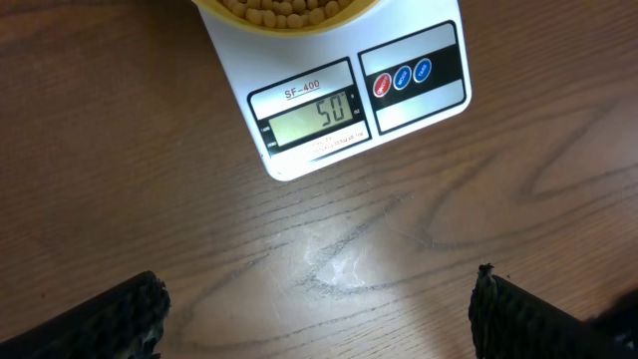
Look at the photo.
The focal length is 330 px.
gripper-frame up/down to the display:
19 millimeters up
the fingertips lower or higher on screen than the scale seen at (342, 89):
lower
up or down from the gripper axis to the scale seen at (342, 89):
up
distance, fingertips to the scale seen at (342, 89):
143 millimeters
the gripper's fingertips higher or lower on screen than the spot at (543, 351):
higher
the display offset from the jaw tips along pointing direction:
134 millimeters
